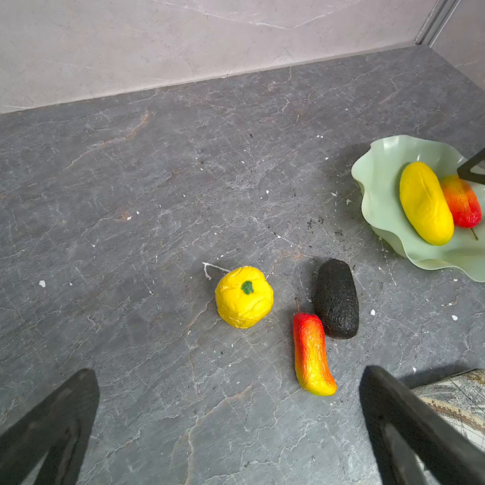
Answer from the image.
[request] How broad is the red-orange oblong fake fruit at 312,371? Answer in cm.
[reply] I'd say 3.4cm.
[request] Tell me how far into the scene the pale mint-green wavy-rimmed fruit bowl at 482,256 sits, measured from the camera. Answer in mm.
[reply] Close to 350mm.
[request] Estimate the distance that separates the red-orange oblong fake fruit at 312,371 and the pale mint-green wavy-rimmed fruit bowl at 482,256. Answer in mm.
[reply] About 269mm apart.
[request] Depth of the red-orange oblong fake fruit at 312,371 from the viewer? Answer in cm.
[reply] The red-orange oblong fake fruit at 312,371 sits about 28.7cm away.
